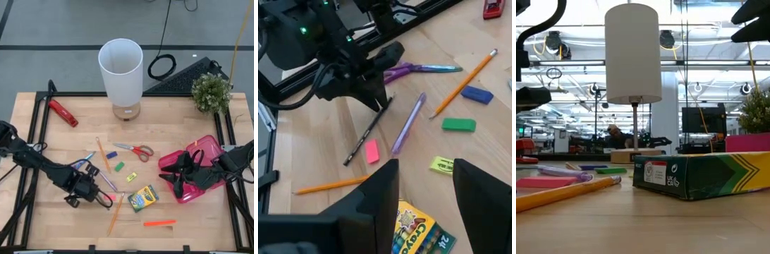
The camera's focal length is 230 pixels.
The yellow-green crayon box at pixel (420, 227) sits 246mm from the camera.
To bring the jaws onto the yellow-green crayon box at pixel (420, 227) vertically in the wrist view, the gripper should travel 131mm down.
